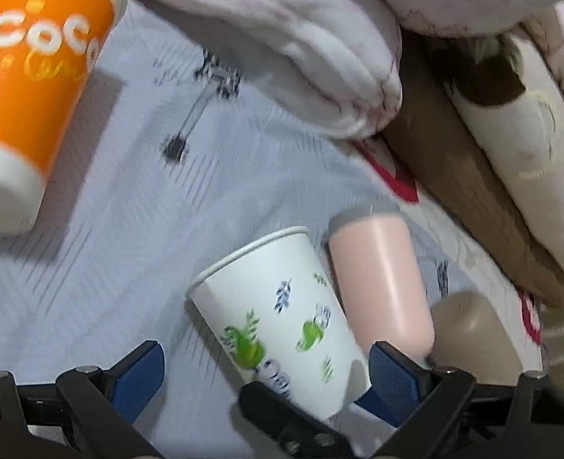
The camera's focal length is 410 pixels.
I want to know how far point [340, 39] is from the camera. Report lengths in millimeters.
311
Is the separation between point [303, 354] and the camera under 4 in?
no
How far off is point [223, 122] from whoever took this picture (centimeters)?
29
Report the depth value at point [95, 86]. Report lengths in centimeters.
23
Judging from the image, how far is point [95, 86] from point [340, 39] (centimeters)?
19
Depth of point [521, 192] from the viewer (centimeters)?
55
